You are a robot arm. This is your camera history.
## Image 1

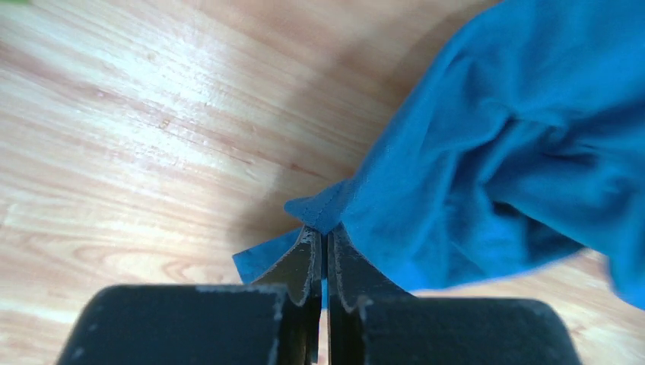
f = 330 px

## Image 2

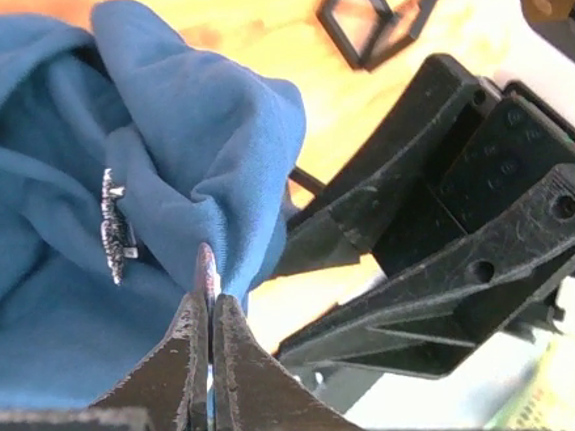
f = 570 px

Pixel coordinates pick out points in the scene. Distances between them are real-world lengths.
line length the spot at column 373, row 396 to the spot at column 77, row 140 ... 45.8 centimetres
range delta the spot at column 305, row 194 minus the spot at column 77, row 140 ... 22.9 centimetres
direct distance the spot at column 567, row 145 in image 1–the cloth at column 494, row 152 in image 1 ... 4.6 centimetres
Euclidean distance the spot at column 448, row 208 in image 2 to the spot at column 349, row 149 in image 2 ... 30.1 centimetres
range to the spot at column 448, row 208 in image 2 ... 24.1 centimetres
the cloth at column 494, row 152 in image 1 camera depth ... 18.0 centimetres
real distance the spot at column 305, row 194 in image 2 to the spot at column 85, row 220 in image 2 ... 25.9 centimetres
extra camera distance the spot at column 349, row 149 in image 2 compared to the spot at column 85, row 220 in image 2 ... 27.0 centimetres
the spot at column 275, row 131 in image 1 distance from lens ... 16.1 centimetres
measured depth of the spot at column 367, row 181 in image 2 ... 22.9 centimetres
